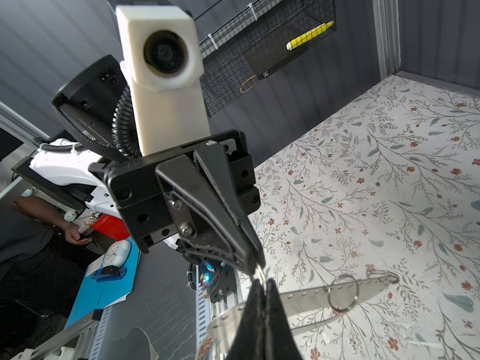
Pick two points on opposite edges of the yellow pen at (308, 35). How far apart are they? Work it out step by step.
Physical span ~ 12.2 cm
Edges: (286, 47), (333, 22)
Apparent span = sqrt((333 - 286)**2 + (47 - 22)**2) = 53 px
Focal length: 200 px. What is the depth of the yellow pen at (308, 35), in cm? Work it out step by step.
Depth = focal length * physical span / apparent span = 200 * 12.2 / 53 = 46.0 cm
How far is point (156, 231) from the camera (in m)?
0.14
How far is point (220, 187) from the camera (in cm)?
11.2
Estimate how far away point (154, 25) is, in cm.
9.0
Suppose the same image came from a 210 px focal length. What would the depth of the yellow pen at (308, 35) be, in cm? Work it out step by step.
Depth = focal length * physical span / apparent span = 210 * 12.2 / 53 = 48.3 cm
